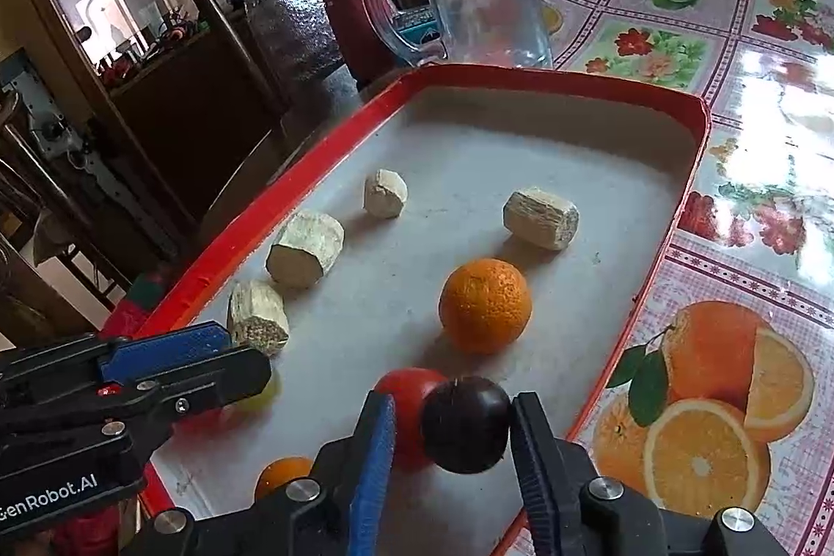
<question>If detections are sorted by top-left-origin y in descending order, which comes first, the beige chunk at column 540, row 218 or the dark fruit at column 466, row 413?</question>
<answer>the dark fruit</answer>
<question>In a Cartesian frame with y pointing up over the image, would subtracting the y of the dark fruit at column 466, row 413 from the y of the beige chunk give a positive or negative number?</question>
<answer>positive</answer>
